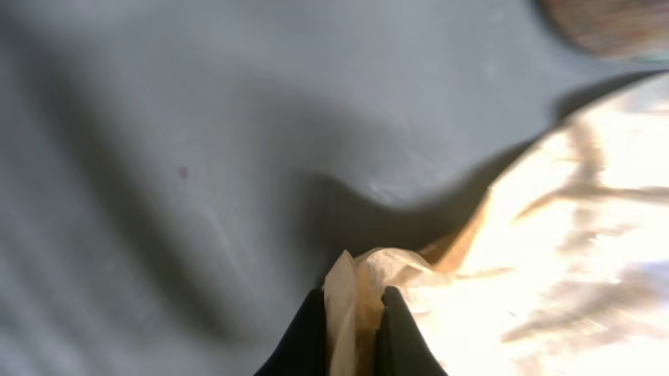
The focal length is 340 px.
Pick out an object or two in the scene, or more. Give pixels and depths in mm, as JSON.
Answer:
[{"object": "crinkled wrapping", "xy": [585, 251], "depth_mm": 107}]

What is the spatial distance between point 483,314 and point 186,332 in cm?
9.7

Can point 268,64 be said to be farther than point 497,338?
No

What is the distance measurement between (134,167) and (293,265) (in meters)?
0.055

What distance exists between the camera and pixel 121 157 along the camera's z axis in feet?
0.310

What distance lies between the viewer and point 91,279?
4.00 inches

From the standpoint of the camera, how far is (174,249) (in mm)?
103

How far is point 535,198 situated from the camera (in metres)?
0.102

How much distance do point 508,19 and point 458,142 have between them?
38 mm

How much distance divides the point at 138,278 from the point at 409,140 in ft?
0.305

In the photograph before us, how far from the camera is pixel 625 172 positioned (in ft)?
0.329

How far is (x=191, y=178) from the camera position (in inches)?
3.86

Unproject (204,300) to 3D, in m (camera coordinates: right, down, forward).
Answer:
(-0.042, 0.035, 0.108)

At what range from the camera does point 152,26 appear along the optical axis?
88mm

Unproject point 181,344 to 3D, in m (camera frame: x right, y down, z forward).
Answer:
(-0.050, 0.051, 0.110)

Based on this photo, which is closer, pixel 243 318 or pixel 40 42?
pixel 40 42

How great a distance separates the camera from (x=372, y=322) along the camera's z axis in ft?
0.240
